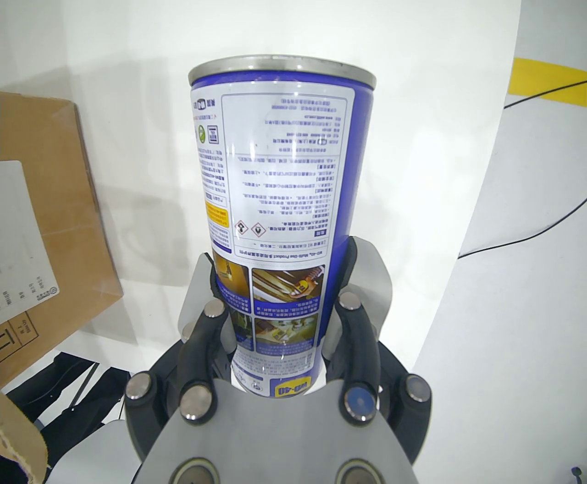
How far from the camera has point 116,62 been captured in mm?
194

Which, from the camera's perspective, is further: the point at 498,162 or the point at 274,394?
the point at 498,162

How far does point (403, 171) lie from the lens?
18.4 cm

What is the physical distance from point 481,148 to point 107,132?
0.353m

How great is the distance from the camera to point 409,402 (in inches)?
2.60

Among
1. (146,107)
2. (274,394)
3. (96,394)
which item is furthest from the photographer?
(96,394)

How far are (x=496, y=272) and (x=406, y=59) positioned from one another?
0.904 m

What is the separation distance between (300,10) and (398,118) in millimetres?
113

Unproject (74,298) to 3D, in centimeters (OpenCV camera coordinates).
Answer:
(-23.8, 5.7, 24.0)

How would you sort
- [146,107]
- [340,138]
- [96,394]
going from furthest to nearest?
1. [96,394]
2. [146,107]
3. [340,138]

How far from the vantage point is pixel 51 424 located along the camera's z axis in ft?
2.223

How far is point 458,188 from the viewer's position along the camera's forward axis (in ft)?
0.593

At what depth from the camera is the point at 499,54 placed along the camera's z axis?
0.463ft

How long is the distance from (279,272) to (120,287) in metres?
0.325

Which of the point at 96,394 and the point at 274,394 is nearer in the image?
the point at 274,394

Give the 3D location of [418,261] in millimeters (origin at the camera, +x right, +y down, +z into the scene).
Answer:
(124, 15, 211)

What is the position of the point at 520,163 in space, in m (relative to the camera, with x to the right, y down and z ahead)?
(0.704, -0.253, 0.622)

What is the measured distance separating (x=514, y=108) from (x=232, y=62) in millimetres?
916

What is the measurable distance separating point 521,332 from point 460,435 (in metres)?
0.626

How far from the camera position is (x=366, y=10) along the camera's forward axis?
14.9cm

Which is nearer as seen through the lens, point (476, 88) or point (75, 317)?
point (476, 88)

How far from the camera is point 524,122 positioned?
0.582 metres

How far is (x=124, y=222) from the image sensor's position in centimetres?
26.7
